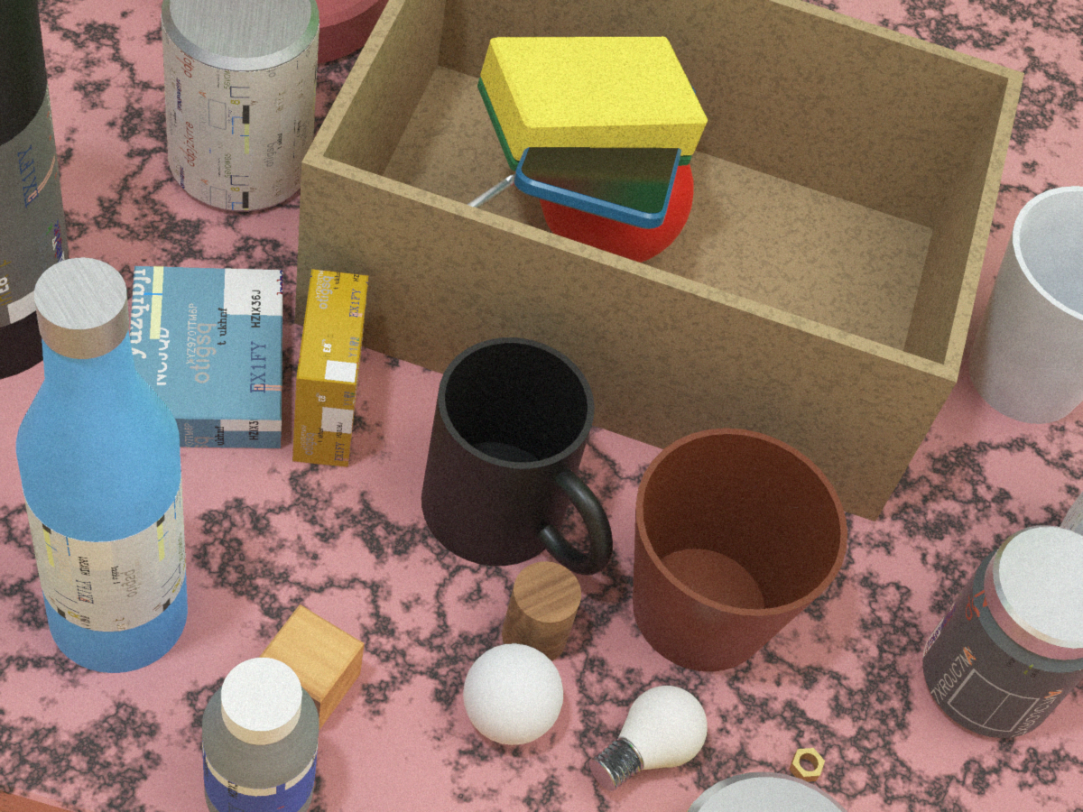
- what's the real distance the cylinder at <542, 608> to the spot at pixel <898, 339>
- Somewhere around 273 mm.
- Which lies at the greater depth: the bottle at <101, 480> or the cylinder at <542, 608>?
- The more distant is the cylinder.
- Depth reading at the jar at <1012, 635>?
- Depth: 750 mm.
- In this picture, how far from the camera is the cup at <730, 545>?
- About 840 mm from the camera.
